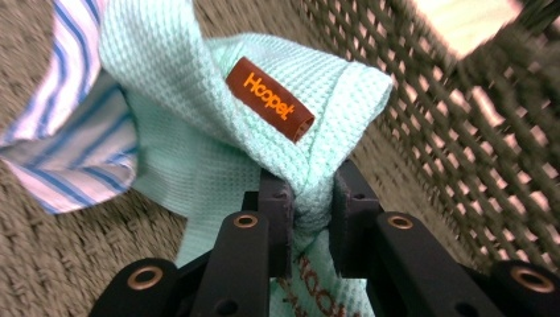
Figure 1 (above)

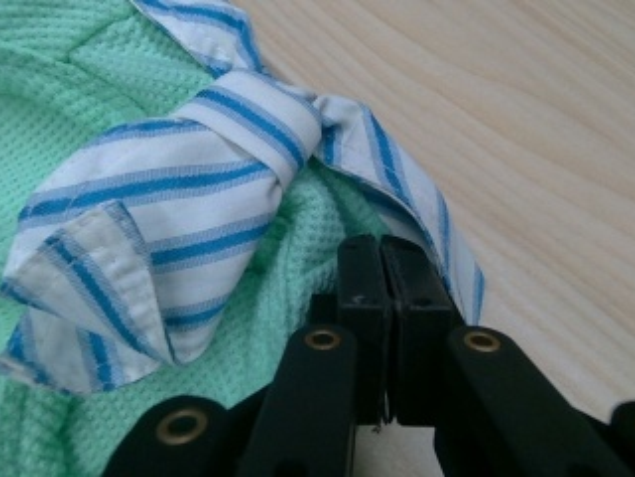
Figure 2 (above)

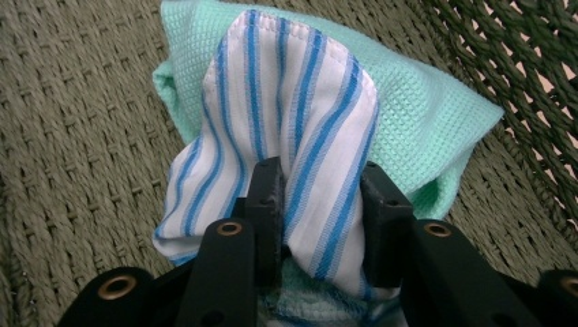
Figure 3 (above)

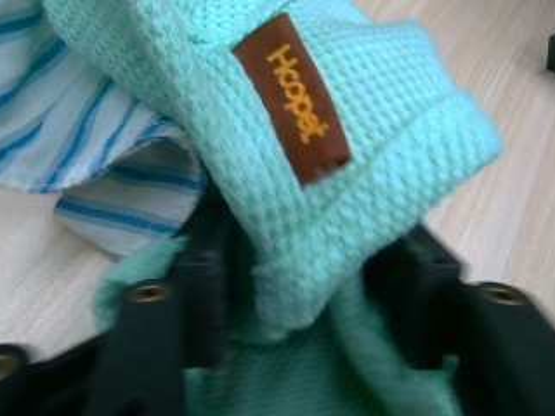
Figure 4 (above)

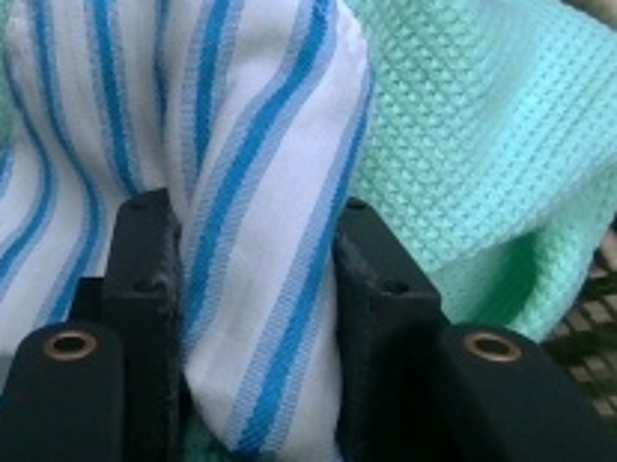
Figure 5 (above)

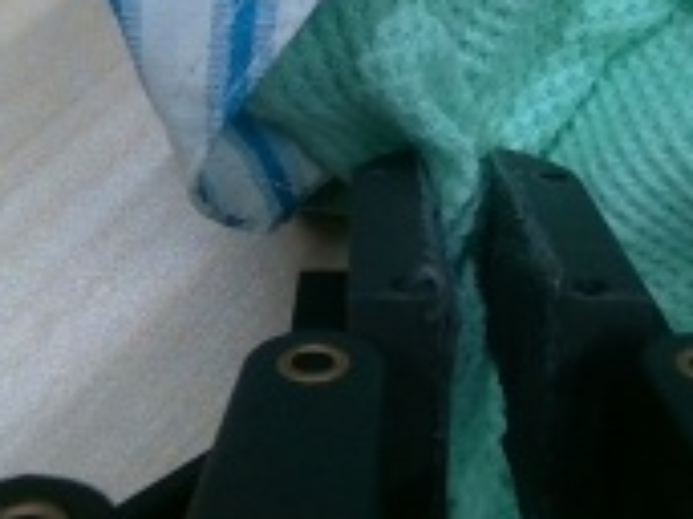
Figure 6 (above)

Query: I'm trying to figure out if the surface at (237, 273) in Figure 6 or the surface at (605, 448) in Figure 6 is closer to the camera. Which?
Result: the surface at (605, 448) in Figure 6
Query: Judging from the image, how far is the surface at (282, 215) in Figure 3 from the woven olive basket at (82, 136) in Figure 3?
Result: around 0.134 m
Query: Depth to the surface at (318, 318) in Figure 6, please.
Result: around 0.084 m
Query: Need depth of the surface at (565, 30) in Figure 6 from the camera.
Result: around 0.102 m
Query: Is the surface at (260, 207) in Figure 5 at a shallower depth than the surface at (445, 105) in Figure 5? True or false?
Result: true
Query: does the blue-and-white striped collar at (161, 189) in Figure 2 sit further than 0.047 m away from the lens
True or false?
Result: true
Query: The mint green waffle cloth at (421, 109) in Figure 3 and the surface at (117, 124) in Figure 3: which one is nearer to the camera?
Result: the mint green waffle cloth at (421, 109) in Figure 3
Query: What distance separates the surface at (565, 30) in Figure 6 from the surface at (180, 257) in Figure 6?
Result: around 0.058 m
